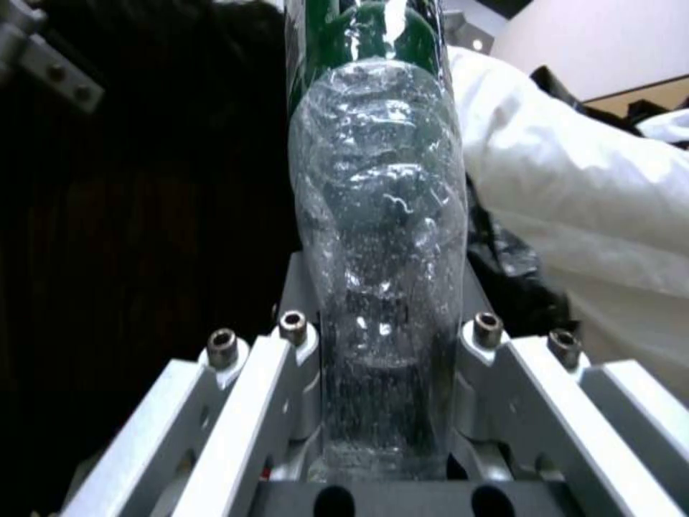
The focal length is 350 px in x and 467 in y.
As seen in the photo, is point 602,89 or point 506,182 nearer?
point 506,182

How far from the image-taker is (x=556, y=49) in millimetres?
2325

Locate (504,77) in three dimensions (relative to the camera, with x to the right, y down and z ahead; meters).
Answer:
(0.180, -0.153, 0.394)

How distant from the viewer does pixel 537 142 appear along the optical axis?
1.204ft

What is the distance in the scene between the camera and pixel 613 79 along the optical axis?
1685 mm

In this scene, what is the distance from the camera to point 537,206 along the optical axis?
366 mm

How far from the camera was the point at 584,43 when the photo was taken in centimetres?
202.1

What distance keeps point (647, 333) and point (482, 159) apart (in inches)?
9.65

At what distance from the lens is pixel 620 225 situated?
364mm

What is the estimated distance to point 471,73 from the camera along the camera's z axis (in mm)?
387

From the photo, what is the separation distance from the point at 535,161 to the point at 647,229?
0.13 m

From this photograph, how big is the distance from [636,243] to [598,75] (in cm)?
188.8

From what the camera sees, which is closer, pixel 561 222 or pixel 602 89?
pixel 561 222

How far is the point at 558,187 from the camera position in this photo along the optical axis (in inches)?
14.21

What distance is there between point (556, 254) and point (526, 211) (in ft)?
0.17

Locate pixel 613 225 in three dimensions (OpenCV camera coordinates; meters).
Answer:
(0.283, -0.025, 0.364)
